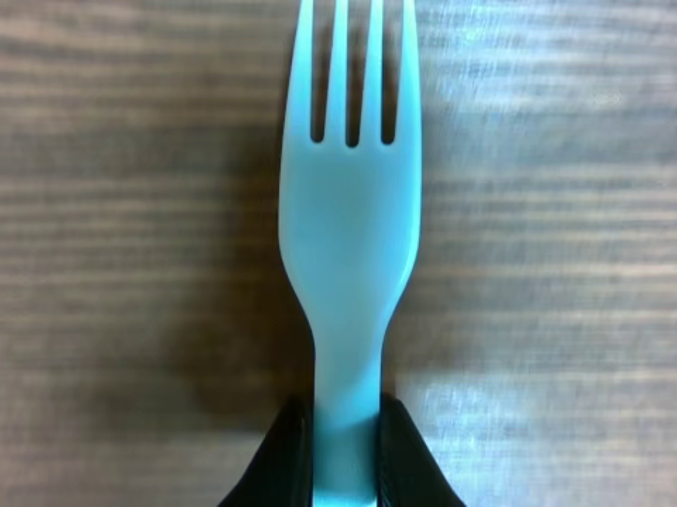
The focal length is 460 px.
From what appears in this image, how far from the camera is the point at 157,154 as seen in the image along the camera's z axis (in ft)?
0.280

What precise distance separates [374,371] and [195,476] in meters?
0.051

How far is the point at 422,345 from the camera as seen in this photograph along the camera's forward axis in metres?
0.093

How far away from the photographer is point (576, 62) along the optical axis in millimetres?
78

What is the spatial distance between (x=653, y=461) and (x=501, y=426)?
0.116 ft

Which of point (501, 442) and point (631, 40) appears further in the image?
point (501, 442)

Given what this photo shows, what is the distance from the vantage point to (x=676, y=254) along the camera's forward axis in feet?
0.281

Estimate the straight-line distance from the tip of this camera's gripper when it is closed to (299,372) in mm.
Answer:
14

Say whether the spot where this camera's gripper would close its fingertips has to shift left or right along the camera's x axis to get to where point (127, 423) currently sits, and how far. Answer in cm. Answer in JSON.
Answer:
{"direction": "left", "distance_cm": 4.8}

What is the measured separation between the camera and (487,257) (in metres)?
0.087

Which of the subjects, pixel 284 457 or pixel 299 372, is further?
pixel 299 372

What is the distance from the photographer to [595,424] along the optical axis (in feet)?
0.314

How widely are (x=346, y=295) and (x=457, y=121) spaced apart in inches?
1.45

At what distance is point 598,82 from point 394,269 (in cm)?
4.9

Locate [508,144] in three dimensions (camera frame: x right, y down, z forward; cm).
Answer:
(3.1, -2.0, 8.2)

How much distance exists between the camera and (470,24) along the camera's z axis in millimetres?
78

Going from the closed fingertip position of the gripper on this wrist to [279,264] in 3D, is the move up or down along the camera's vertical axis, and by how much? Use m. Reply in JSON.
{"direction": "up", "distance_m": 0.032}

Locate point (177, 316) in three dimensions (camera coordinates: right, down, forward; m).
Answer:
(-0.032, 0.013, 0.093)

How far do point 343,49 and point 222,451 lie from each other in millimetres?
86

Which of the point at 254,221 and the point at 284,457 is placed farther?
the point at 254,221

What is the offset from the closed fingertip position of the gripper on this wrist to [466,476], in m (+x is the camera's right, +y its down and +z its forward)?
(0.026, 0.016, 0.005)

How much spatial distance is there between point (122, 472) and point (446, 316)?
0.080m

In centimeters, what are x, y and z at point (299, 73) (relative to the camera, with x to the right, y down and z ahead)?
(-0.7, -3.1, 7.9)

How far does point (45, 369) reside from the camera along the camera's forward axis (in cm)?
9.7

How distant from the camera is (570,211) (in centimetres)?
8.5
